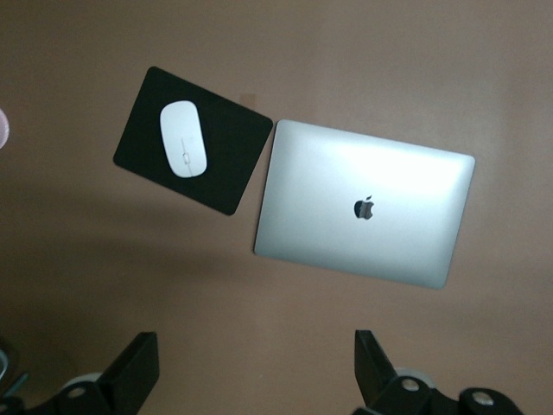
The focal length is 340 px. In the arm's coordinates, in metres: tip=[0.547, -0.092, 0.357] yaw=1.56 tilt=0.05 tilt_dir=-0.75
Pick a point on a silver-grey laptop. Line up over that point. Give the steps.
Silver-grey laptop: at (363, 203)
Spot straight below the gripper: (280, 222)
Error right in the image ≈ 0.127 m
Error up in the image ≈ 0.027 m
Image right, in the arm's axes = (cos(yaw), sin(yaw)) = (cos(1.56), sin(1.56)) = (0.011, 1.000)
Image up, in the arm's axes = (-sin(yaw), cos(yaw)) = (-1.000, 0.011)
Move = error right × image right + error up × image up = 0.127 × (0.011, 1.000) + 0.027 × (-1.000, 0.011) = (-0.026, 0.127) m
Goal = tip + move = (0.547, -0.092) + (-0.026, 0.127) = (0.521, 0.035) m
Length of the move = √((-0.026)² + 0.127²) = 0.130 m
Already lined up (within 0.02 m)? 0.130 ≥ 0.02, so no
